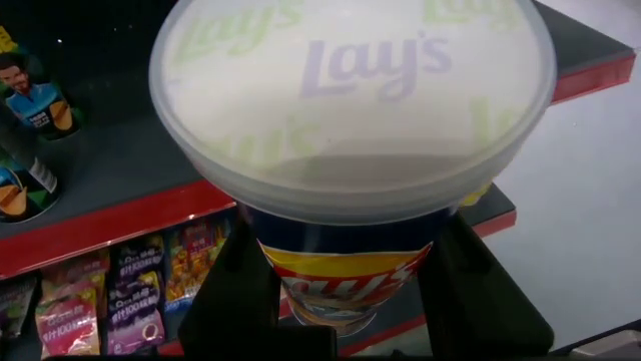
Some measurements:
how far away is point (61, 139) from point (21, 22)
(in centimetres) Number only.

18.4

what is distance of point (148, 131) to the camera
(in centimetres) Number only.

41.8

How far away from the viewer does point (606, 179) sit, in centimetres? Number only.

145.0

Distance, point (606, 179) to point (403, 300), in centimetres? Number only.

114.6

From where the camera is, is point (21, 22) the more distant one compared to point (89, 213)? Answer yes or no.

yes

